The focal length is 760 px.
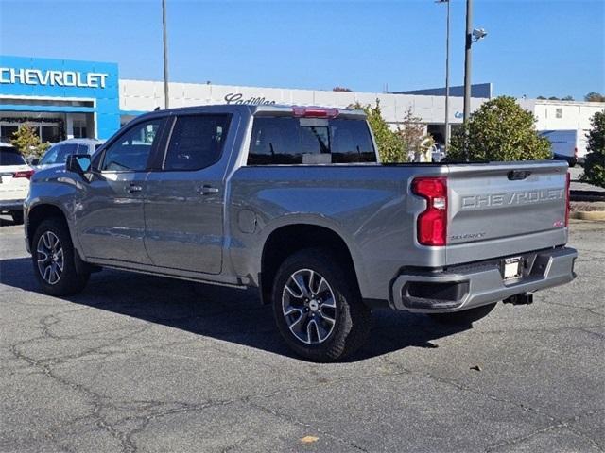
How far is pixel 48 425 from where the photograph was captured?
4.55 meters

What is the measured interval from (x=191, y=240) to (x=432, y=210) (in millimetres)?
2461

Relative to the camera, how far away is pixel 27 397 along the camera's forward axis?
5.04 m

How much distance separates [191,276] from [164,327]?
57cm

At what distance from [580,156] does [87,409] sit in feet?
153

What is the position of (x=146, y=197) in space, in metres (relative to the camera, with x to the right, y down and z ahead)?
(-1.45, -0.27, 7.09)

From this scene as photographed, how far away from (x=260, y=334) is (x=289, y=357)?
2.52 ft

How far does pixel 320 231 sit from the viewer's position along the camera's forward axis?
5.88m

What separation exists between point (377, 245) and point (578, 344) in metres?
2.16

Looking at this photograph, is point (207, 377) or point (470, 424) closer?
point (470, 424)

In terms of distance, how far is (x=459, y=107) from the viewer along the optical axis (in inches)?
2373

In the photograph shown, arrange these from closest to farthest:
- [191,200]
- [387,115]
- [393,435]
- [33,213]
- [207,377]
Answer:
[393,435]
[207,377]
[191,200]
[33,213]
[387,115]

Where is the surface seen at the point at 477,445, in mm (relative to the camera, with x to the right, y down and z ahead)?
(971, 1217, 4199)

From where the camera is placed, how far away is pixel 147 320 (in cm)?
728

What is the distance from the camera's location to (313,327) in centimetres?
585

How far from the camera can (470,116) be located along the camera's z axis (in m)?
18.7

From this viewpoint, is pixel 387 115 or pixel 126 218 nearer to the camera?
pixel 126 218

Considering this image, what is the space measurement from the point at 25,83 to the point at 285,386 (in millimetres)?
35747

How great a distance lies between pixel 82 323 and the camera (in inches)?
281

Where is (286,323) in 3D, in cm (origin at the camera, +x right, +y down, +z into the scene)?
(-12, 76, 599)

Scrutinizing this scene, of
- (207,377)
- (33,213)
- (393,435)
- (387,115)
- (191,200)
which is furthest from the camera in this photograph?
(387,115)

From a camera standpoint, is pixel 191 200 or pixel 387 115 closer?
pixel 191 200

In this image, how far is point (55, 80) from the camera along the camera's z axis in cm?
3847
